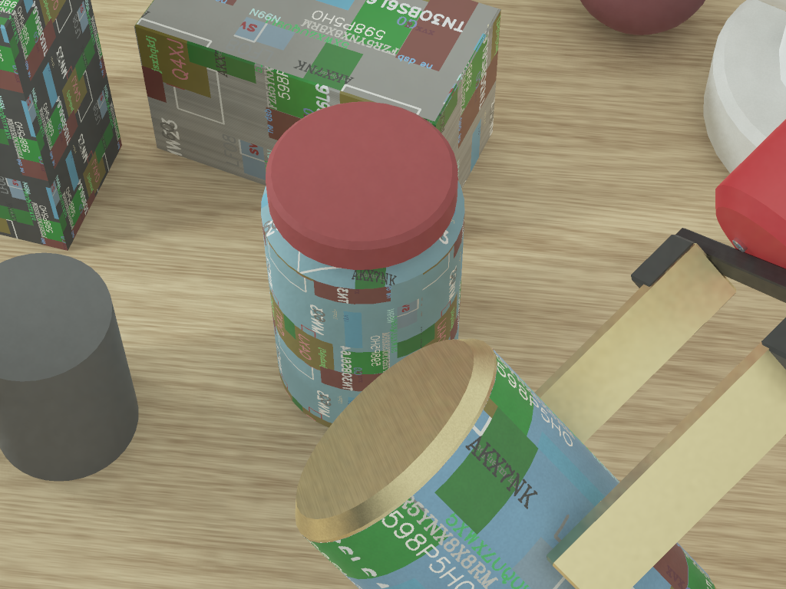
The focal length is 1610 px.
Q: distance camera the spot at (368, 587)
In inches, please.
A: around 17.3 inches
Q: Could you estimate how far the jar at (359, 248) is from the camera? In inches, please.
A: around 20.7 inches
Q: Is the separation between the box at (309, 64) and the camera under 14 inches?
A: nope
Q: In terms of distance to the camera, which is greater: the cylinder at (61, 370) or the spot at (413, 363)?
A: the cylinder at (61, 370)
Q: depth from camera for the spot at (340, 66)
In inches, please.
A: around 24.9 inches
